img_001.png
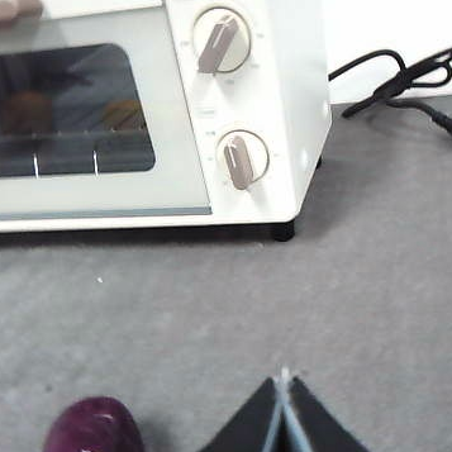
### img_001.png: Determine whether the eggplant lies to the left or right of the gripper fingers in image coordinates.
Left.

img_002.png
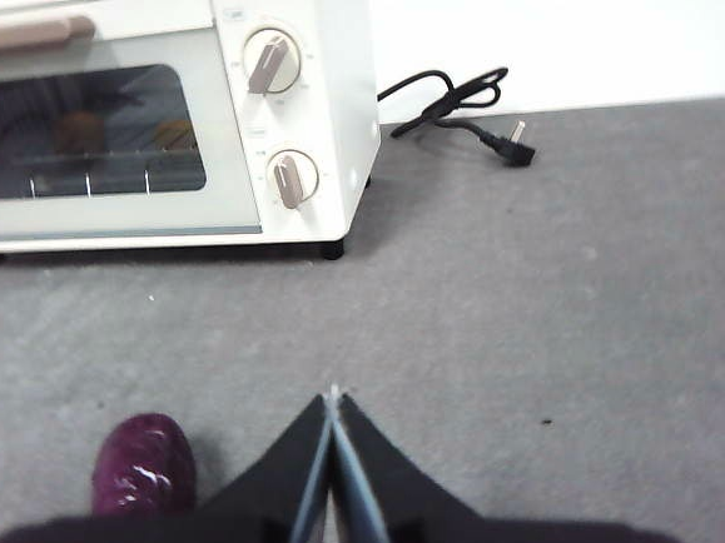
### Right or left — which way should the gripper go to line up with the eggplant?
Left.

